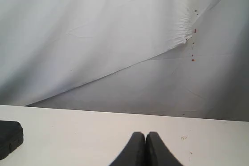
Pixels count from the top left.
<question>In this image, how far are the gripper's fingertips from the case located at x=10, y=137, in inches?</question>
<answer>17.7 in.</answer>
